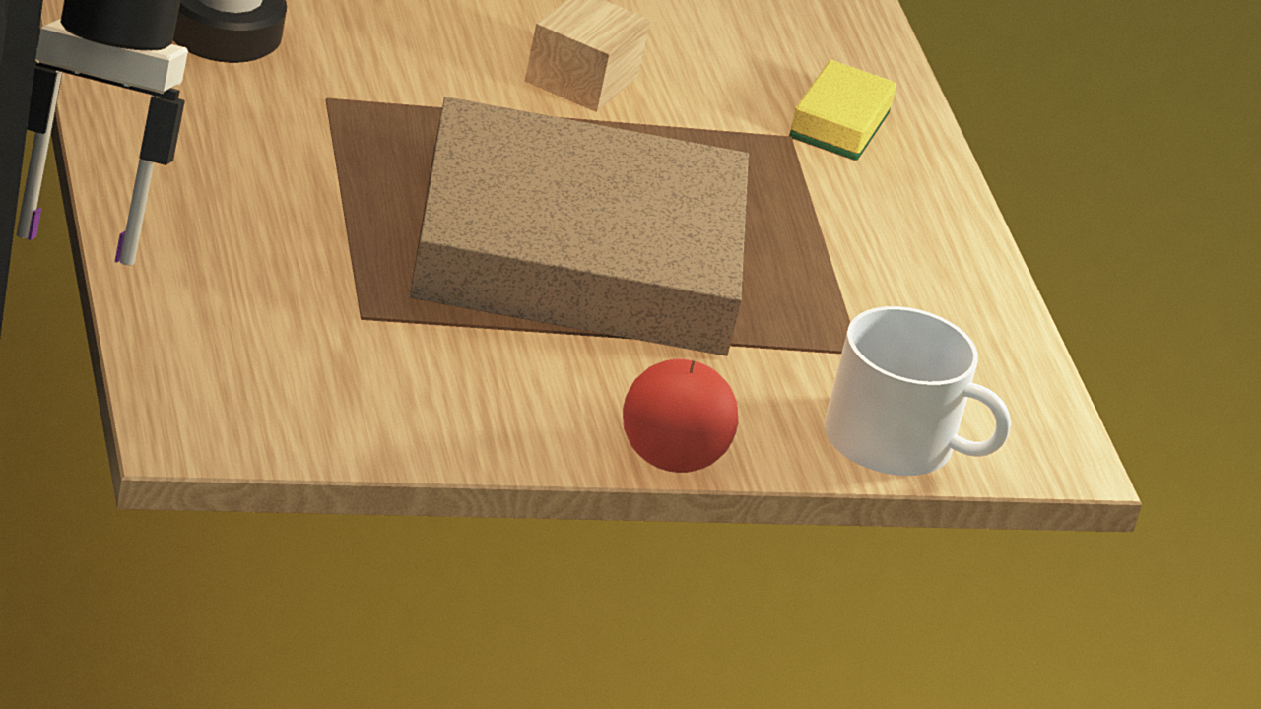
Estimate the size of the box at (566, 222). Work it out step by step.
Actual size ≈ 22.7 cm
Edges: (426, 196), (743, 255)
Size in the image = √((743 − 426)² + (255 − 196)²) = 322 px
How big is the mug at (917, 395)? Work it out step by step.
Actual size ≈ 12.1 cm
Edges: (837, 374), (1009, 419)
Size in the image = √((1009 − 837)² + (419 − 374)²) = 178 px
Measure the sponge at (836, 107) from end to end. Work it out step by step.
Actual size ≈ 6.4 cm
Edges: (804, 96), (882, 123)
Size in the image = √((882 − 804)² + (123 − 96)²) = 83 px
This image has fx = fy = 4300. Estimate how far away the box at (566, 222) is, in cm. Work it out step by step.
Distance from the camera = focal length × actual size ÷ size in the image = 4300 × 22.7 ÷ 322 = 303.1 cm
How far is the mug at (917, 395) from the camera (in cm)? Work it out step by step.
Distance from the camera = focal length × actual size ÷ size in the image = 4300 × 12.1 ÷ 178 = 292.3 cm
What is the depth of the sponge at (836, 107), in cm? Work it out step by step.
Distance from the camera = focal length × actual size ÷ size in the image = 4300 × 6.4 ÷ 83 = 331.6 cm
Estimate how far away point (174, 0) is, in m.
2.71
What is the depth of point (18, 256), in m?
4.05
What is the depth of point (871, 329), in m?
2.97
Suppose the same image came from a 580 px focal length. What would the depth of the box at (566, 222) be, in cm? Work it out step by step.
Distance from the camera = focal length × actual size ÷ size in the image = 580 × 22.7 ÷ 322 = 40.9 cm
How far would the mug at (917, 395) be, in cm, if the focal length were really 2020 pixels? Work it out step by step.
Distance from the camera = focal length × actual size ÷ size in the image = 2020 × 12.1 ÷ 178 = 137.3 cm
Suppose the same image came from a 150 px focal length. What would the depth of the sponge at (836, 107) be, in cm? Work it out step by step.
Distance from the camera = focal length × actual size ÷ size in the image = 150 × 6.4 ÷ 83 = 11.6 cm
